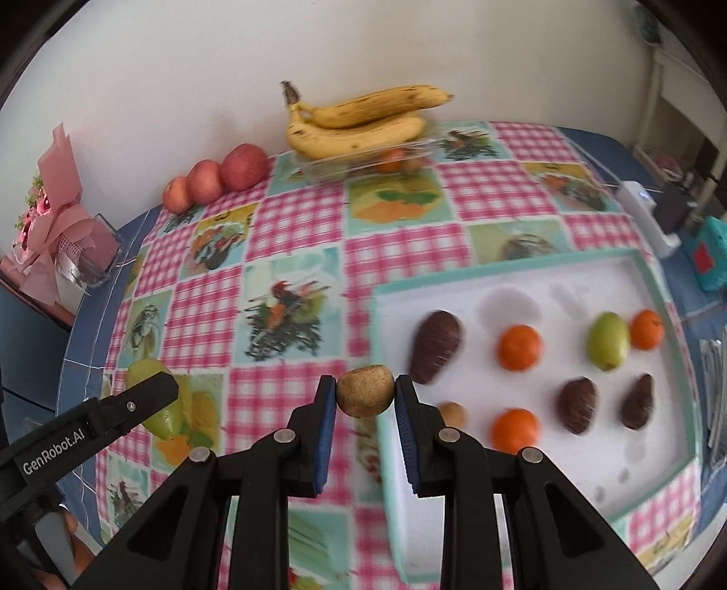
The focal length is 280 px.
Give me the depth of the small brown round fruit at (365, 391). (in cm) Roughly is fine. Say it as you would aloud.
Eleven centimetres
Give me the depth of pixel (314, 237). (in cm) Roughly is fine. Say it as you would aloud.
Thirty centimetres
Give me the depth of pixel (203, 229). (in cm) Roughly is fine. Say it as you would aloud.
Thirty-six centimetres
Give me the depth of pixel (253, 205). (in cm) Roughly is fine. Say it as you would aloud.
Thirty-six centimetres
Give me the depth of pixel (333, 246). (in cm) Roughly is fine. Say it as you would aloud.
Twenty-nine centimetres
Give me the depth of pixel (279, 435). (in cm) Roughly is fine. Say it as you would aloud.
Seven centimetres
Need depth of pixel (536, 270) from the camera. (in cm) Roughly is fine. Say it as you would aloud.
Twenty-one centimetres
